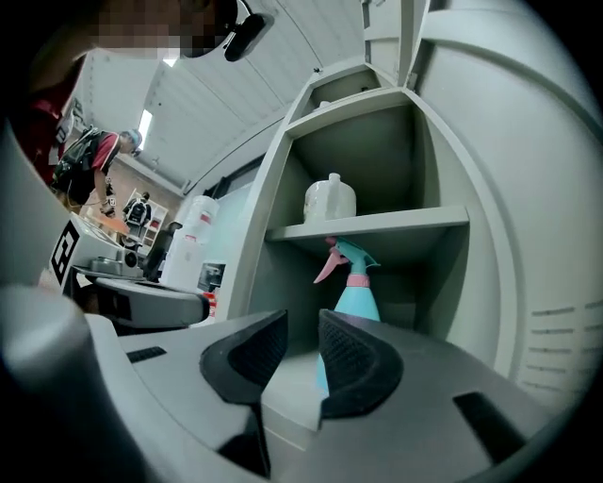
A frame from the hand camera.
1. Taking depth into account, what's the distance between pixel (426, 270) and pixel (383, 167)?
0.283 meters
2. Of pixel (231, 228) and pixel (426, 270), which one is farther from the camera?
Pixel (231, 228)
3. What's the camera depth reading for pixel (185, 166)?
2.871 meters
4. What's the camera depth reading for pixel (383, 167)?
0.328 meters
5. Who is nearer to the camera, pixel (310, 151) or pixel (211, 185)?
Pixel (310, 151)
